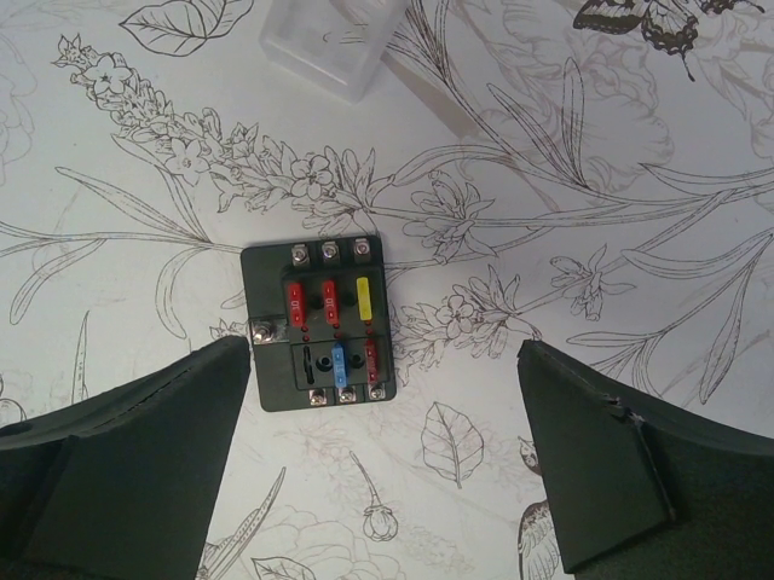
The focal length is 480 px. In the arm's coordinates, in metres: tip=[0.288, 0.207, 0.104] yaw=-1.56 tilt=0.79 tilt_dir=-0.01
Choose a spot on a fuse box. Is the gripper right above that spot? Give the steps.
Fuse box: at (316, 295)
Going straight down, the gripper lands at: (375, 317)
Offset right in the image ≈ -0.027 m
Offset up in the image ≈ 0.010 m
Image right, in the arm's axes = (cos(yaw), sin(yaw)) = (cos(-1.56), sin(-1.56)) = (0.011, -1.000)
Image up, in the arm's axes = (-sin(yaw), cos(yaw)) = (1.000, 0.011)
Move = offset right × image right + offset up × image up = -0.027 × (0.011, -1.000) + 0.010 × (1.000, 0.011) = (0.010, 0.027) m
New position = tip + move = (0.288, 0.207) + (0.010, 0.027) = (0.298, 0.234) m
Length of the move = √(0.010² + 0.027²) = 0.029 m
Lined up (within 0.02 m)? 0.029 ≥ 0.02, so no
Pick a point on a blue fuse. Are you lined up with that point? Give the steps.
Blue fuse: at (340, 363)
Going straight down, the gripper lands at: (375, 317)
Offset right in the image ≈ -0.016 m
Offset up in the image ≈ -0.021 m
Image right, in the arm's axes = (cos(yaw), sin(yaw)) = (cos(-1.56), sin(-1.56)) = (0.011, -1.000)
Image up, in the arm's axes = (-sin(yaw), cos(yaw)) = (1.000, 0.011)
Move = offset right × image right + offset up × image up = -0.016 × (0.011, -1.000) + (-0.021) × (1.000, 0.011) = (-0.021, 0.016) m
New position = tip + move = (0.288, 0.207) + (-0.021, 0.016) = (0.267, 0.223) m
Length of the move = √((-0.021)² + 0.016²) = 0.026 m
Lined up (within 0.02 m)? 0.026 ≥ 0.02, so no
